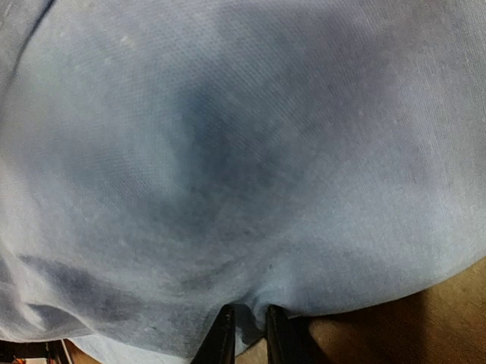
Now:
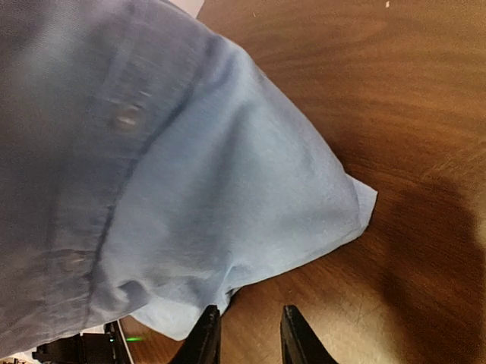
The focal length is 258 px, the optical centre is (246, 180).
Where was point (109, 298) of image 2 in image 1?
moved
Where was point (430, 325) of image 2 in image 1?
out of view
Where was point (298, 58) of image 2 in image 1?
out of view
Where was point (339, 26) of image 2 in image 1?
out of view
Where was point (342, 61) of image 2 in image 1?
out of view
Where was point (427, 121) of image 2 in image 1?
out of view
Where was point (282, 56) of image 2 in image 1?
out of view
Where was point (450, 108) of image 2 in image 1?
out of view
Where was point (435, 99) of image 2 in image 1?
out of view
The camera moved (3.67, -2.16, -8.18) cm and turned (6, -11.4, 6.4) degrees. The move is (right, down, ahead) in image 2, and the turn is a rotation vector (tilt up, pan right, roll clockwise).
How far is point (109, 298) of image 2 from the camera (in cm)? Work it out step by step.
Match in image 1: it moved, so can't triangulate
Depth by eye ≈ 10.3 cm
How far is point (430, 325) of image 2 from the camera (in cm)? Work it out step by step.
Match in image 1: out of view, so can't triangulate
Depth by eye ≈ 7.7 cm
